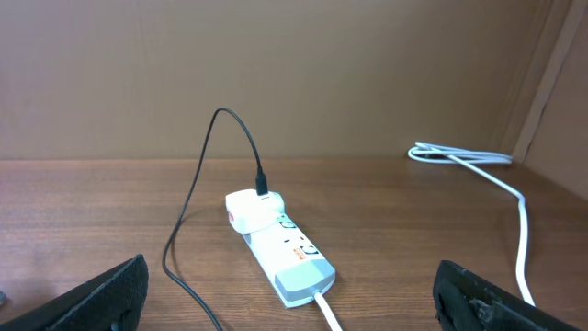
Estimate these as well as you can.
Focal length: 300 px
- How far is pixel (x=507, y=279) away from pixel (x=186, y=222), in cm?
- 41.8 cm
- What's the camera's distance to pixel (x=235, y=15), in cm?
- 53.4 cm
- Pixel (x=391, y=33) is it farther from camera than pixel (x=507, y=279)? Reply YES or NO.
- YES
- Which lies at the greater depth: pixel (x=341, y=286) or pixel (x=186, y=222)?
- pixel (x=186, y=222)
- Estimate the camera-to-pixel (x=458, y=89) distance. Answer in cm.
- 62.2 cm
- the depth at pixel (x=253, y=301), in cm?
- 31.1 cm
